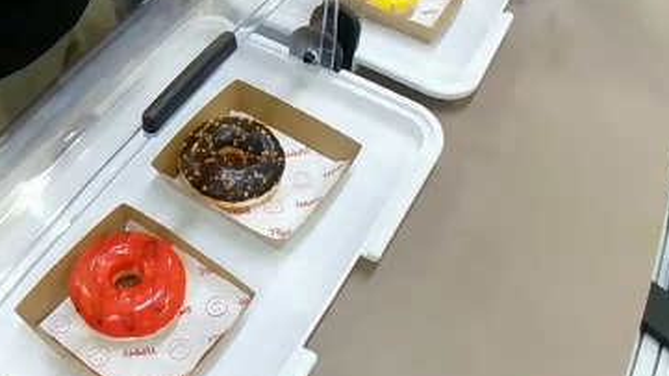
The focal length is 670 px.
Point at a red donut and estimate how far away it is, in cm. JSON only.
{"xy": [128, 276], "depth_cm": 51.8}
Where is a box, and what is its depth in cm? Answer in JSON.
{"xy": [306, 188], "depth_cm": 59.8}
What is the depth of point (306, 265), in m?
0.557
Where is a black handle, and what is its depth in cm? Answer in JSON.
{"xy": [223, 45], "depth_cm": 42.2}
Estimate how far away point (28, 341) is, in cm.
51.2
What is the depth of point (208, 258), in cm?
54.1
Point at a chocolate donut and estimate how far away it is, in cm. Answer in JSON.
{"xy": [232, 160], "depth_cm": 58.5}
